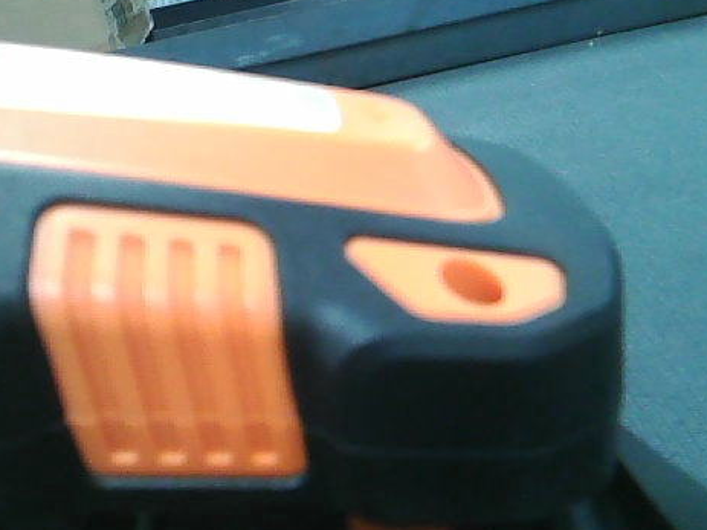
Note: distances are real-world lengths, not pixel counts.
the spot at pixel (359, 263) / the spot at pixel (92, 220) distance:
2.3 centimetres
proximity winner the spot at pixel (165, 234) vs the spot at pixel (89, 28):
the spot at pixel (165, 234)
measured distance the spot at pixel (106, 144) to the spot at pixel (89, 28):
77.2 centimetres
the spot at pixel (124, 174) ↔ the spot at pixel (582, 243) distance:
4.3 centimetres
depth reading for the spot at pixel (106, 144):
6.9 centimetres
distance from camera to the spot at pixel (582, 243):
7.3 centimetres
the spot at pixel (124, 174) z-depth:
6.7 centimetres
